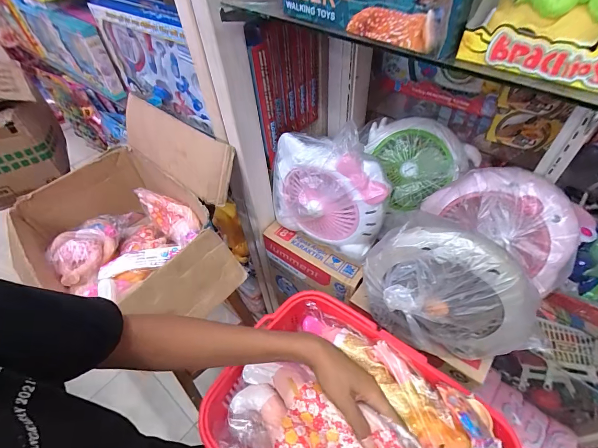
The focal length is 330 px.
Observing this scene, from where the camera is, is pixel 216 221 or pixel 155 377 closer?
pixel 216 221

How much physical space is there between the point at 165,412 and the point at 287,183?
3.436ft

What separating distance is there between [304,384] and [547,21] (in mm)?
452

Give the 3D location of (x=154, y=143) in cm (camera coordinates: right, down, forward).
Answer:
(-34.9, -19.6, 79.0)

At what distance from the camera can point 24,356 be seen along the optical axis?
0.808ft

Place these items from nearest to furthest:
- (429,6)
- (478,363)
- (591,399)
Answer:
1. (429,6)
2. (478,363)
3. (591,399)

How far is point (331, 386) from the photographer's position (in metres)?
0.388

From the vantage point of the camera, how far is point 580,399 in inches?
38.91

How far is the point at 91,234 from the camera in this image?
0.816 meters

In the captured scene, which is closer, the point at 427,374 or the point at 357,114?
the point at 427,374

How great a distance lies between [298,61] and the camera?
708 mm

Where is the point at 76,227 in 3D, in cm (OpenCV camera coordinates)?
(-57.1, 1.0, 83.4)

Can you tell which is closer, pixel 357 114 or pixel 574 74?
pixel 574 74

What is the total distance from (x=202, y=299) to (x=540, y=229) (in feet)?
2.058

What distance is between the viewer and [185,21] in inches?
21.83

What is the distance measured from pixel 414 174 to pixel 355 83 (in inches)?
9.79

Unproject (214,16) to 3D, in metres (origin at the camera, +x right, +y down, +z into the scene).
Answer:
(-0.123, -0.299, 0.470)

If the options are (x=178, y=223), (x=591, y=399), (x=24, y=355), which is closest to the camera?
(x=24, y=355)

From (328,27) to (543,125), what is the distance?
0.546 metres

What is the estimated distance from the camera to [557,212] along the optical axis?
530mm

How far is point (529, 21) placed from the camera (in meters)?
0.279

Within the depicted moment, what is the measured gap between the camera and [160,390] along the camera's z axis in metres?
1.225

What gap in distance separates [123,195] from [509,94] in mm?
941
